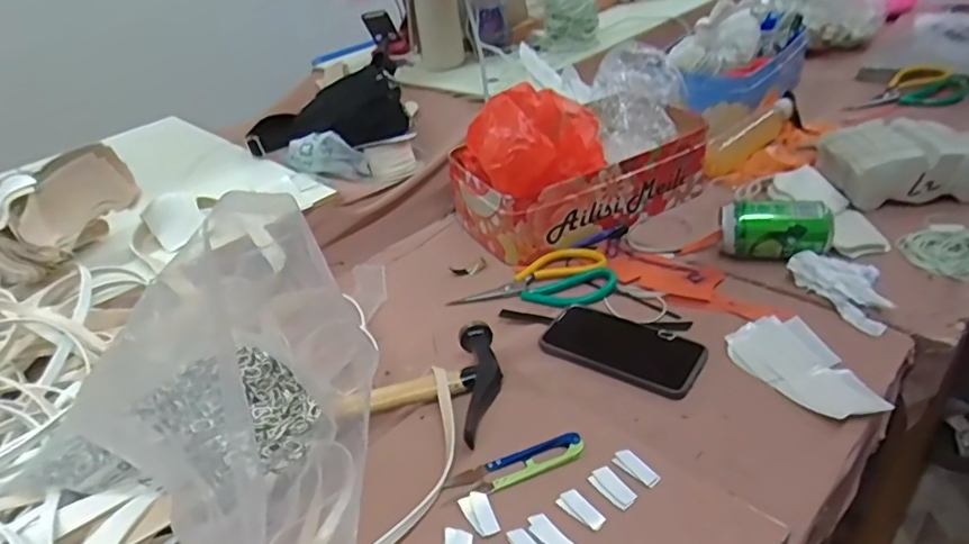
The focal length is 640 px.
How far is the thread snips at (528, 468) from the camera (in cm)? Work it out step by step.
Edge pixels: (443, 489), (581, 437)
Physical span across the view: about 11.7 cm
Span in pixels = sqrt((581 - 443)^2 + (489 - 437)^2) = 147 px
Distance from the camera = focal length * physical span / span in pixels = 640 * 11.7 / 147 = 50.9 cm
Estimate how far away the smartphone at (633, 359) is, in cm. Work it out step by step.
Edge pixels: (552, 323), (698, 375)
Physical span across the view: about 15.6 cm
Span in pixels = sqrt((698 - 552)^2 + (375 - 323)^2) = 155 px
Distance from the camera = focal length * physical span / span in pixels = 640 * 15.6 / 155 = 64.4 cm
